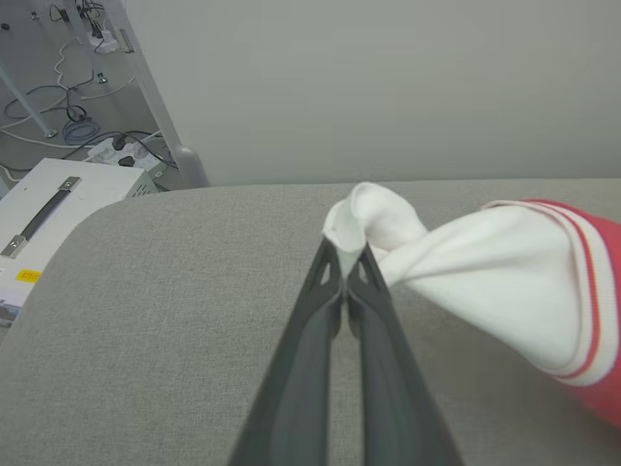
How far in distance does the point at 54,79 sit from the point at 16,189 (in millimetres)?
946

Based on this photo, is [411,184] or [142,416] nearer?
[142,416]

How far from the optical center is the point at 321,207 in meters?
0.358

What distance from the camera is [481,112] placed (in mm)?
502

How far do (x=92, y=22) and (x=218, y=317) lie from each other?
198.4 centimetres

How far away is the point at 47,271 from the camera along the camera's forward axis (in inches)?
13.54

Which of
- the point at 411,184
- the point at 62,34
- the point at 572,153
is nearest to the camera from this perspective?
the point at 411,184

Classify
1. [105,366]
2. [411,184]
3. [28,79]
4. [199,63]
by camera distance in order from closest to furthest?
[105,366] < [411,184] < [199,63] < [28,79]

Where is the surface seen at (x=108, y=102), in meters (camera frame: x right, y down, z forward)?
(-0.753, -0.490, 1.196)

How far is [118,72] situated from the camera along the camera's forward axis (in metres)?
1.330

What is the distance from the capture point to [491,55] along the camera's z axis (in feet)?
1.408

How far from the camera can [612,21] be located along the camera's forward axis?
37.5 centimetres

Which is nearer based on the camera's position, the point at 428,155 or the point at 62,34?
the point at 428,155

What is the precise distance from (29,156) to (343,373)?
1.226 meters

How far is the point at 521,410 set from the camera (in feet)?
0.721

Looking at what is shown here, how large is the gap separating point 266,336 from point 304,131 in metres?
0.397

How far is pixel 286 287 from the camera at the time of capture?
11.44 inches

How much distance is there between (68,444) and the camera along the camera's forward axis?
232mm

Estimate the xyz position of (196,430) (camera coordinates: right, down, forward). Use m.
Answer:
(-0.080, 0.139, 0.230)

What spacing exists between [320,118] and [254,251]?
0.313 metres

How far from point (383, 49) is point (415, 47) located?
0.045 metres

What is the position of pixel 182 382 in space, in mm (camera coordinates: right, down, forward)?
(-97, 114, 250)

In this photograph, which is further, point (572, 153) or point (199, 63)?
point (572, 153)
